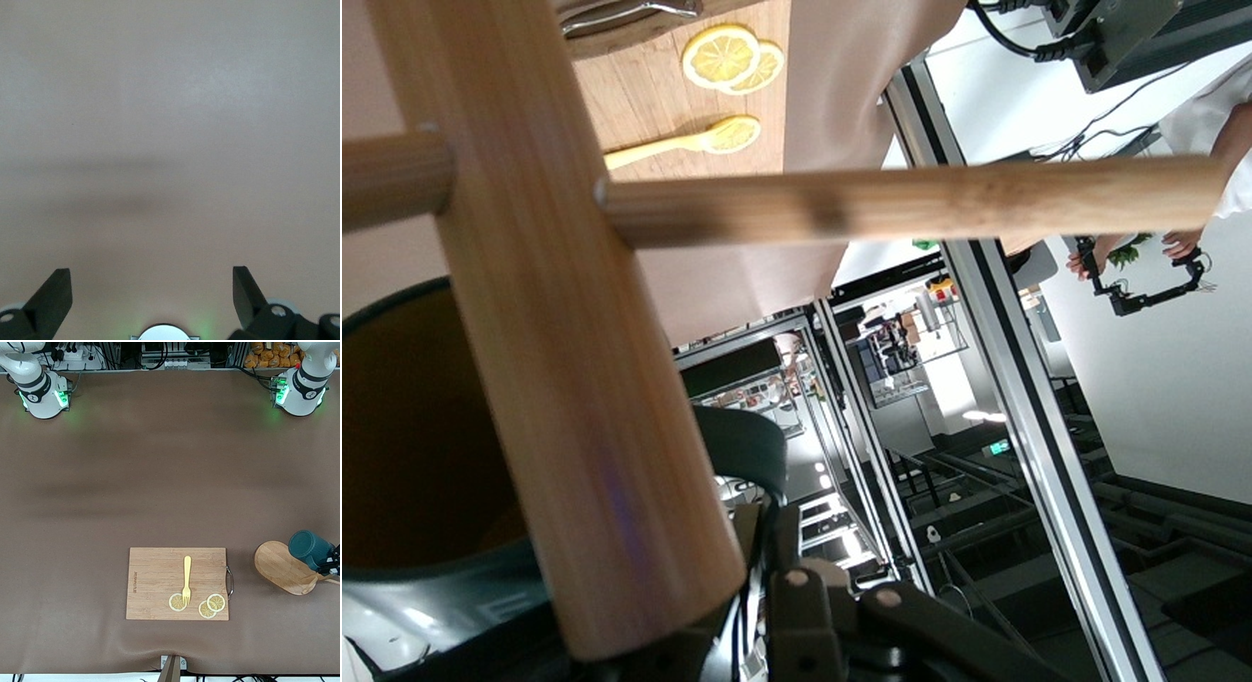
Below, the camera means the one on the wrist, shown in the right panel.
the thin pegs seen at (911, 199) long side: 3 in
